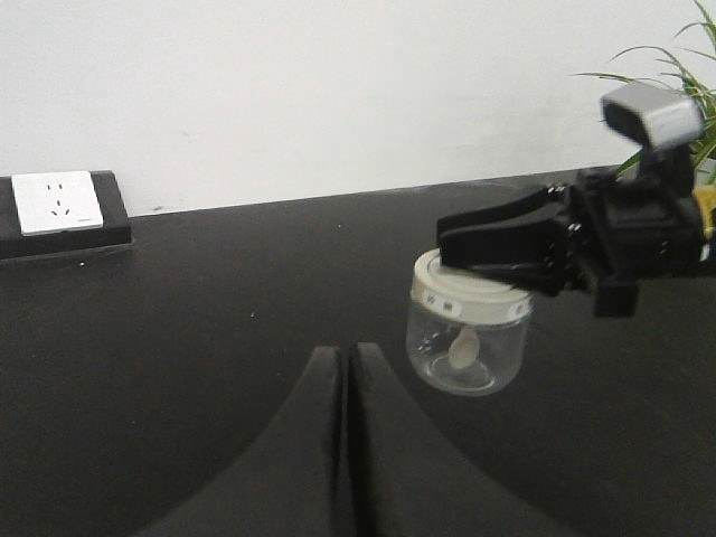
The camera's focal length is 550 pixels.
- Could you check if the spot at (552, 93) is closer to the camera than 200 centimeters? Reply YES or NO.
- YES
- What's the z-distance of the spot at (647, 486) from the camera?
- 39 centimeters
- Q: distance between the spot at (242, 243) and the spot at (232, 450)?
- 37 centimeters
- Which one is closer up, the spot at (222, 391) or the spot at (120, 28)?
- the spot at (222, 391)
- how far away is the spot at (232, 450) from the camera in this shot
- 39 centimeters
- Q: distance between the spot at (647, 486) and the spot at (120, 28)?
- 71 centimeters
- How far does the spot at (222, 391) sit from the spot at (552, 93)?
- 99 centimeters
